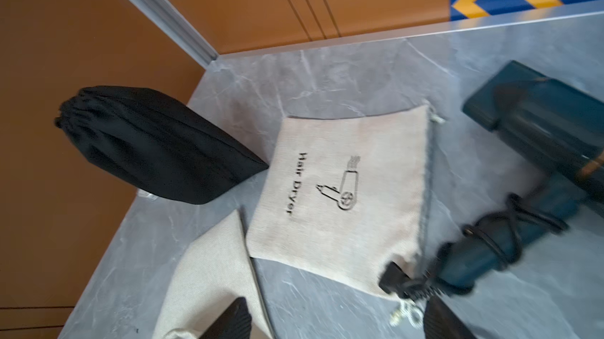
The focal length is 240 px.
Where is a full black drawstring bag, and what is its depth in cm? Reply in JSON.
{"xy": [156, 144], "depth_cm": 29.1}
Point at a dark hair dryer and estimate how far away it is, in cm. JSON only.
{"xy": [581, 140], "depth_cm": 18.6}
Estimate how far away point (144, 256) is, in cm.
44.3
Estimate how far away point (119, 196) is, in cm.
55.3
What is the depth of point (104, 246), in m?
0.540
